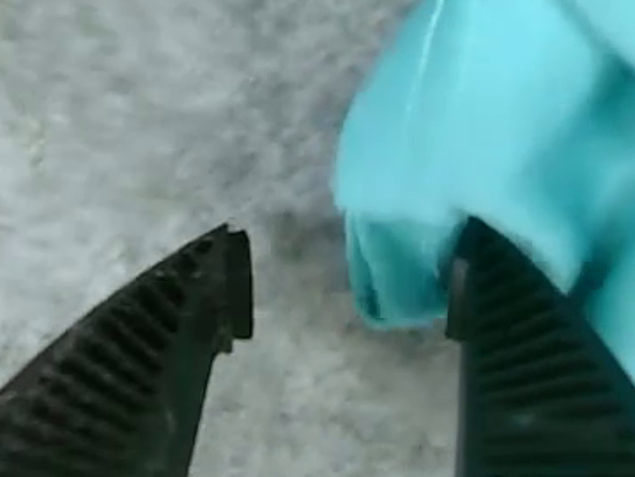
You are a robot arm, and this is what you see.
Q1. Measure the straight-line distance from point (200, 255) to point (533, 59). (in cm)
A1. 5.6 centimetres.

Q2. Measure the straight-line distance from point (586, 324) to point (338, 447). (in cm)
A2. 7.0 centimetres.

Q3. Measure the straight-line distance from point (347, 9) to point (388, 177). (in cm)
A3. 2.4 centimetres.

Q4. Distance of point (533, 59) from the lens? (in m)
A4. 0.104 metres.

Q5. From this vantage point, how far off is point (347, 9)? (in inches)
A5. 4.2 inches.

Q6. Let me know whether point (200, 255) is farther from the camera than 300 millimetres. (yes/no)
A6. No.

